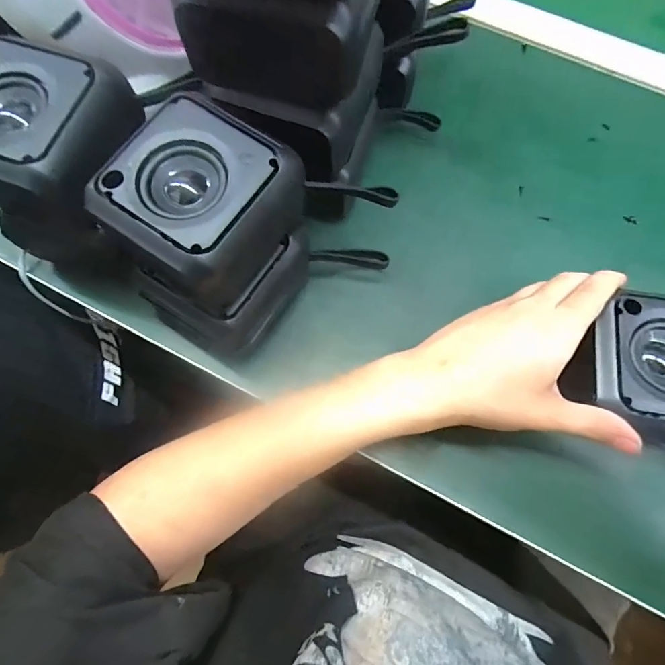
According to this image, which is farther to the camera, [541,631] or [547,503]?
[541,631]

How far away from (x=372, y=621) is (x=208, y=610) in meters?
0.114

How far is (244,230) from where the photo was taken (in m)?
0.222

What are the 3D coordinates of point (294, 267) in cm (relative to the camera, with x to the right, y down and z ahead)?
(-2.6, -4.4, 28.9)

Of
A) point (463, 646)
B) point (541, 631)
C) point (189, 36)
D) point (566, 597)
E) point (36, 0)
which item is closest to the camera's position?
point (189, 36)

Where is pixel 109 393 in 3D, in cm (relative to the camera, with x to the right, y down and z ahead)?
(-23.3, 6.3, 44.9)

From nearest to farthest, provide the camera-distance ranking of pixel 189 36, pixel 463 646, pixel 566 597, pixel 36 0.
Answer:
1. pixel 189 36
2. pixel 36 0
3. pixel 463 646
4. pixel 566 597

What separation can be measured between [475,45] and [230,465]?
41.4 centimetres

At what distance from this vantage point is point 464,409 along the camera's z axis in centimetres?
23.4

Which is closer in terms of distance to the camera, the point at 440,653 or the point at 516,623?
the point at 440,653

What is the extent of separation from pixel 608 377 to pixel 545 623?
0.268 metres

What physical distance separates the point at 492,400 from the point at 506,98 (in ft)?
0.971

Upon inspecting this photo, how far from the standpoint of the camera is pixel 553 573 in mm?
423

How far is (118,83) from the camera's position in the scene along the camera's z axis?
25.1 centimetres

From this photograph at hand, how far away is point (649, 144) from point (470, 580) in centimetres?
40.9

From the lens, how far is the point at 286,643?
259 millimetres

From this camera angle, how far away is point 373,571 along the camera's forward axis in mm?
351

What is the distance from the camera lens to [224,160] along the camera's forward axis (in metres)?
0.221

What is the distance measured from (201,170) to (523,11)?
364 mm

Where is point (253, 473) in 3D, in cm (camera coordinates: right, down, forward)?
(-4.6, 8.2, 25.1)

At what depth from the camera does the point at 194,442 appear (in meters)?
0.268

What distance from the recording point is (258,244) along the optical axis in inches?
9.62

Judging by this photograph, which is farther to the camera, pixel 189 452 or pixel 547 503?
pixel 547 503
